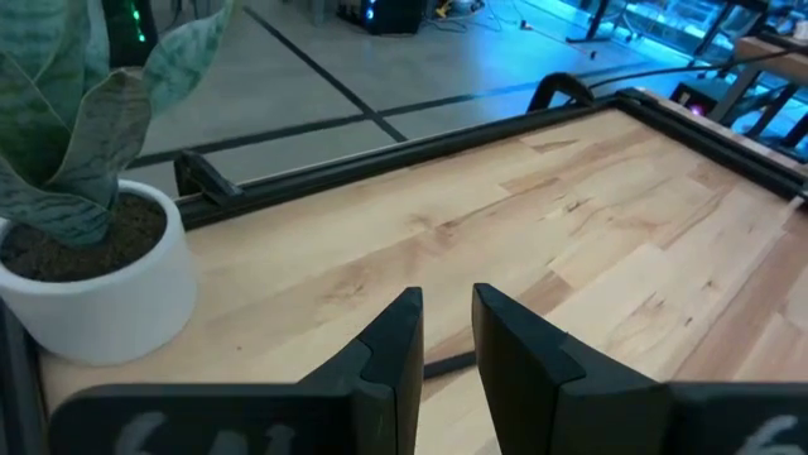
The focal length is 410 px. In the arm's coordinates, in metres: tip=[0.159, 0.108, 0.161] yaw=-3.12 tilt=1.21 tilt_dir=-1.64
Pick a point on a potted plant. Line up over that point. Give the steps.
Potted plant: pixel (99, 282)
Going straight down, the gripper lands: below the image
Error right in the image ≈ -0.151 m
Error up in the image ≈ 0.070 m
Image right, in the arm's axes = (cos(yaw), sin(yaw)) = (cos(-3.12), sin(-3.12)) = (-1.000, -0.022)
Image up, in the arm's axes = (-sin(yaw), cos(yaw)) = (0.022, -1.000)
Move = error right × image right + error up × image up = -0.151 × (-1.000, -0.022) + 0.070 × (0.022, -1.000) = (0.153, -0.067) m
Target = tip + move = (0.159, 0.108) + (0.153, -0.067) = (0.312, 0.041) m
Distance to move = √(0.153² + (-0.067)²) = 0.167 m
Lined up already (within 0.02 m)? 0.167 ≥ 0.02, so no
